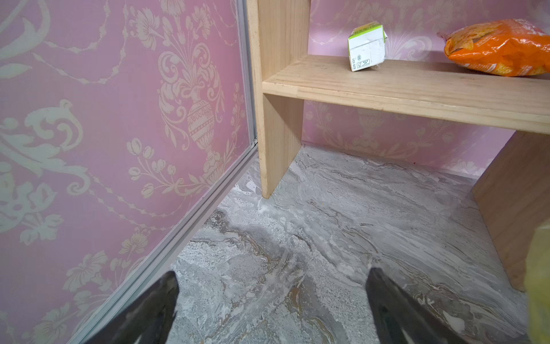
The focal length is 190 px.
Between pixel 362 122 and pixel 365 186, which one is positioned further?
pixel 362 122

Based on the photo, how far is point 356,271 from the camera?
11.07 inches

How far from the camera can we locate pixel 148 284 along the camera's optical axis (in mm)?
287

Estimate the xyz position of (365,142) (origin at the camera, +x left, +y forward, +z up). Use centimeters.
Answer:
(-25.0, 51.9, 6.8)

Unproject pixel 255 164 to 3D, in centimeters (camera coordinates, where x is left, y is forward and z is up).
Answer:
(4.3, 48.2, 0.9)

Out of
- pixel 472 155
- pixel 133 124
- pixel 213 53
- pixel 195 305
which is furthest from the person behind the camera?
pixel 472 155

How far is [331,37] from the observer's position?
1.405 feet

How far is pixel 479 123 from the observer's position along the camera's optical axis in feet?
0.602

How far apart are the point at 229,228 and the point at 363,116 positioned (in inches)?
15.93

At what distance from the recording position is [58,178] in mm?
224

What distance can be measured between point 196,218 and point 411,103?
379 mm

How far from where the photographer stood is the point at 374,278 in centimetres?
8.9

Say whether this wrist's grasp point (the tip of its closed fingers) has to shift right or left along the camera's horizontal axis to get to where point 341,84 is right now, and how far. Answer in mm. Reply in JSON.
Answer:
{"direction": "right", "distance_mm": 86}

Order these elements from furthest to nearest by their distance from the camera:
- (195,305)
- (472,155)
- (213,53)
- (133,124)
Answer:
(472,155) > (213,53) > (133,124) > (195,305)

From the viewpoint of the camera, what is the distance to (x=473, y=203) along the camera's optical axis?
14.58 inches

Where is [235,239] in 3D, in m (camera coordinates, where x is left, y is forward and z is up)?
(0.064, 0.326, -0.112)

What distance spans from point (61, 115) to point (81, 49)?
0.241 feet

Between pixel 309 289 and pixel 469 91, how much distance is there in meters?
0.293

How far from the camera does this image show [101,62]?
9.38 inches

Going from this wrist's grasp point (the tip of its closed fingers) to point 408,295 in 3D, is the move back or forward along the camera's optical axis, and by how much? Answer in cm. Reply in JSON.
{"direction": "back", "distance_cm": 2.1}

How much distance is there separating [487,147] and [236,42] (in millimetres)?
605

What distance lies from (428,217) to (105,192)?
0.528 meters

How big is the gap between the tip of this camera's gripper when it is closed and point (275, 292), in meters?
0.200

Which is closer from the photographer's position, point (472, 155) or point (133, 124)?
point (133, 124)

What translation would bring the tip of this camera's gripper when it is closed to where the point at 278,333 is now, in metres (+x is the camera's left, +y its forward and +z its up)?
(-0.007, 0.134, -0.133)

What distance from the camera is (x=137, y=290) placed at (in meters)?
0.296
